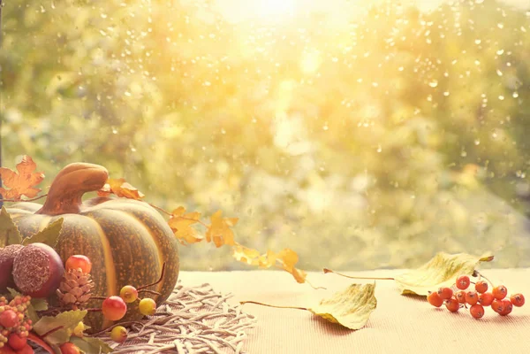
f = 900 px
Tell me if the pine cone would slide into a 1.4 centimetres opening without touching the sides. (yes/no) no
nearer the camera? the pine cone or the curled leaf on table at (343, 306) It looks like the pine cone is nearer.
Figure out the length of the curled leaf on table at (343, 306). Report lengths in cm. About 12.9 centimetres.
